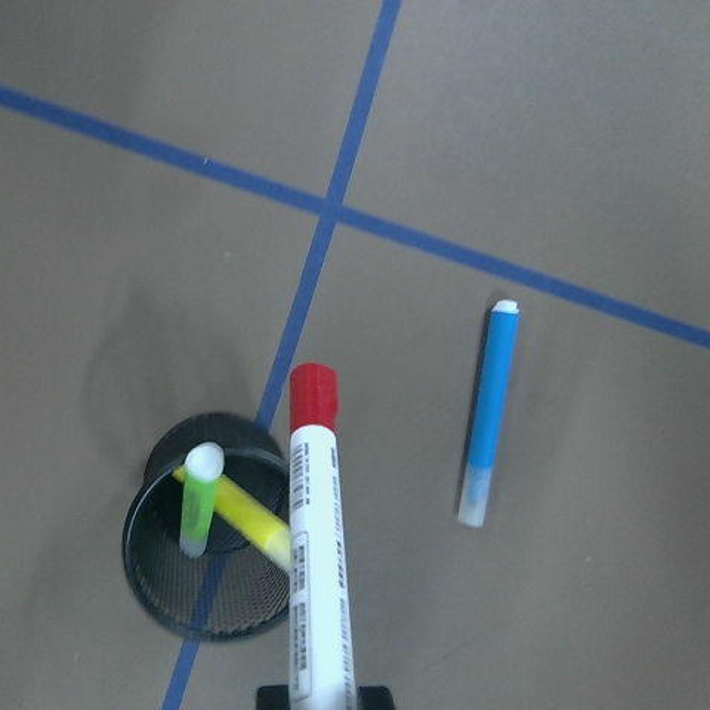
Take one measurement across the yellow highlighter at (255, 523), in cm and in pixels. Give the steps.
Actual size ≈ 1.7 cm
Edge pixels: (244, 537), (268, 509)
Size in the image = sqrt((268 - 244)^2 + (537 - 509)^2) = 37 px
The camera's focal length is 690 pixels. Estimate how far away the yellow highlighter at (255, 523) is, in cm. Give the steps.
Depth = focal length * actual size / size in the image = 690 * 1.7 / 37 = 31.7 cm
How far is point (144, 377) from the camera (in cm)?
38.6
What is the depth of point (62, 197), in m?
0.371
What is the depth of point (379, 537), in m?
0.413
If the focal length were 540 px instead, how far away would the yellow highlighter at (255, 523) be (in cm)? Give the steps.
Depth = focal length * actual size / size in the image = 540 * 1.7 / 37 = 24.8 cm
